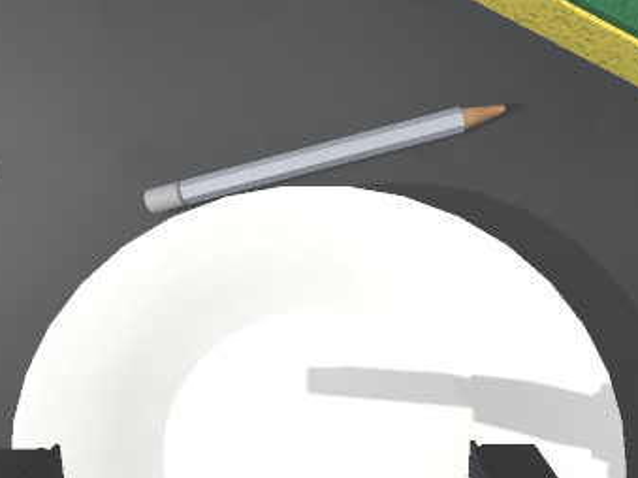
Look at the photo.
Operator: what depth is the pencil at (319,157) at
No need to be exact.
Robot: About 17 cm.
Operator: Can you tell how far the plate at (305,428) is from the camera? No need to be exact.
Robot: About 19 cm.
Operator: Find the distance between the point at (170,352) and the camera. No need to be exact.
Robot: About 18 cm.
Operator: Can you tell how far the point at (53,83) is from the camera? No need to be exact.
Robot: About 18 cm.
